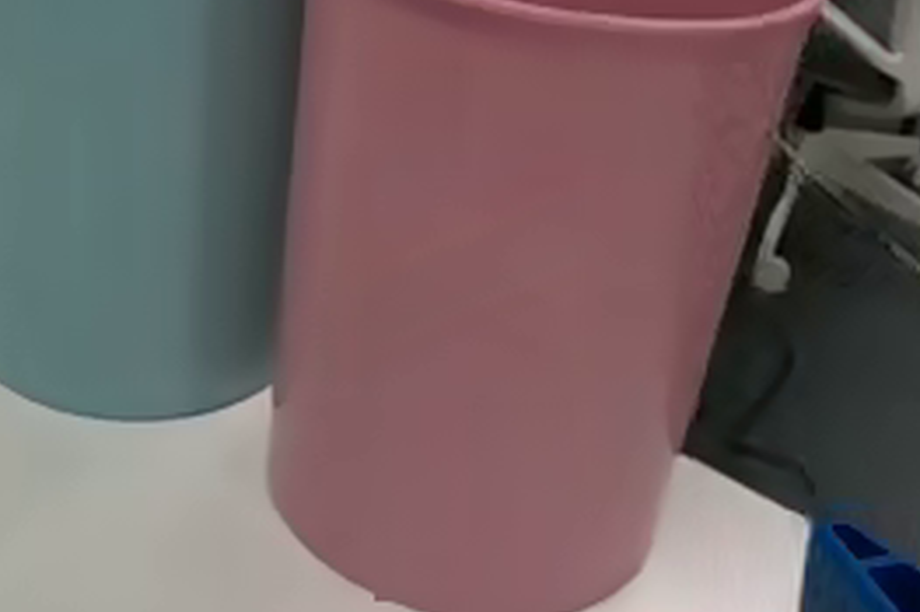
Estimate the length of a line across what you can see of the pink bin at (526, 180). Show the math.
Real size ≈ 14.1 cm
Edges: (288, 226), (735, 255)
Size in the image = √((735 − 288)² + (255 − 226)²) = 448 px
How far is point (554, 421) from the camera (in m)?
0.42
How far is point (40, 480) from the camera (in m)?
0.51
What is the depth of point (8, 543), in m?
0.48
